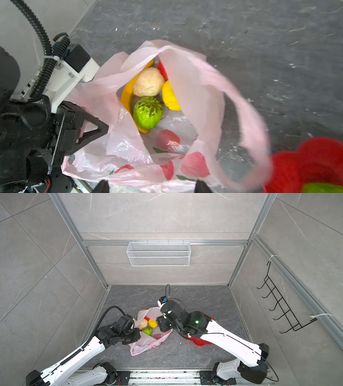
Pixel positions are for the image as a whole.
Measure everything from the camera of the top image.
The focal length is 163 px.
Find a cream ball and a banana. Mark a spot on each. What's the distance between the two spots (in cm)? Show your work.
Cream ball: pixel (148, 84), depth ≈ 38.7 cm
Banana: pixel (126, 95), depth ≈ 42.3 cm
Offset across the image ≈ 6.2 cm
Depth offset = 42.3 - 38.7 = 3.6 cm
Distance = √(offset across the image² + depth offset²) = √(6.2² + 3.6²) = 7.2 cm
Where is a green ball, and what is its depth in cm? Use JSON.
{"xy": [147, 112], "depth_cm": 35.5}
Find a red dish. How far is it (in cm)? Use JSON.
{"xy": [295, 166], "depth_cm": 30.5}
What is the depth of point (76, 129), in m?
0.217
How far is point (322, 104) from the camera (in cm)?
34.6
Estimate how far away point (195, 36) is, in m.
0.466
